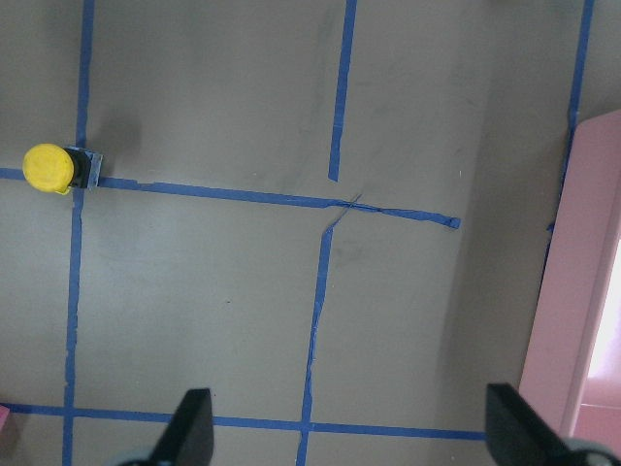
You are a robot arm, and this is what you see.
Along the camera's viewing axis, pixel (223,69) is 42.5 centimetres out.
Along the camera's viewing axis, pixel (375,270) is 46.0 centimetres out.
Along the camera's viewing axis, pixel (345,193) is 44.8 centimetres out.
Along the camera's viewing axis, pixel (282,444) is 47.7 centimetres out.
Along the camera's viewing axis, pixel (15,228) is 43.1 centimetres out.
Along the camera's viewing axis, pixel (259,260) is 45.1 centimetres out.
